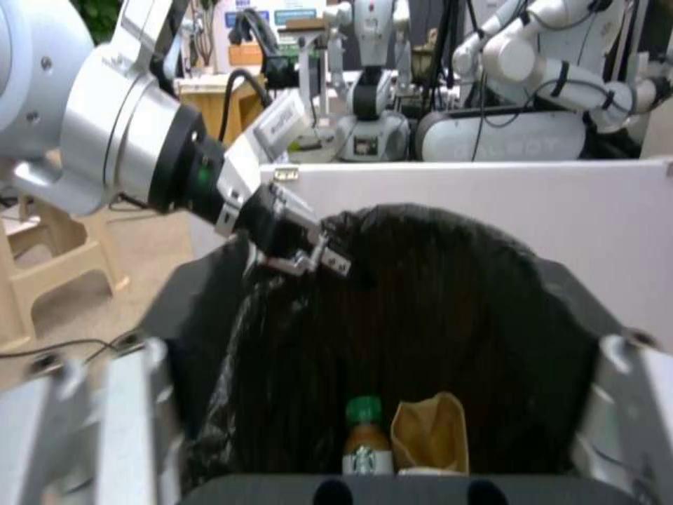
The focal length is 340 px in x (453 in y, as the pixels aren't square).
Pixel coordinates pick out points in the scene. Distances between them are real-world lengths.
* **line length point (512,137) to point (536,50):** 22 cm
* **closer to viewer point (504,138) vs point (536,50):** point (536,50)
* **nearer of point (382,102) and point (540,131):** point (540,131)
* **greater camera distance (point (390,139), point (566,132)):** point (390,139)
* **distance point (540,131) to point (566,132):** 8 cm
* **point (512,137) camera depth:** 107 cm
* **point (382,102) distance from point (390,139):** 19 cm
